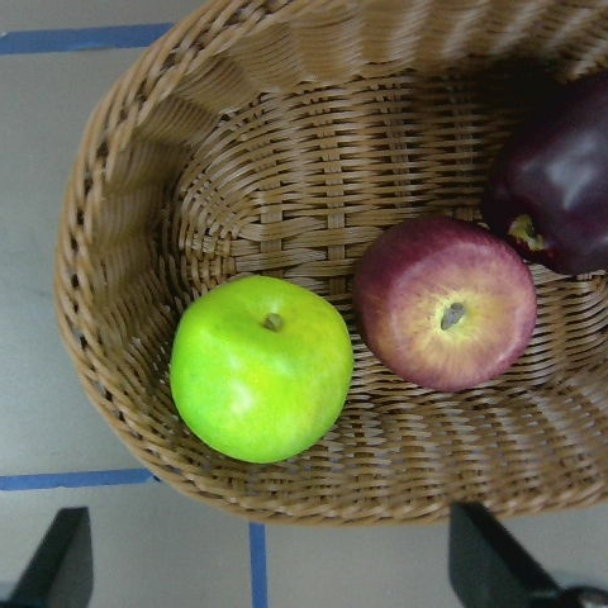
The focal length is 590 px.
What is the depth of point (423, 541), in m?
0.364
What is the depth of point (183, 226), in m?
0.293
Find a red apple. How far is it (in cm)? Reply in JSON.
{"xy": [443, 294], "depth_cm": 23.8}
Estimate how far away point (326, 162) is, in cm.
28.5
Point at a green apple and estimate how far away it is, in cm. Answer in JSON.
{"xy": [261, 364], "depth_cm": 24.5}
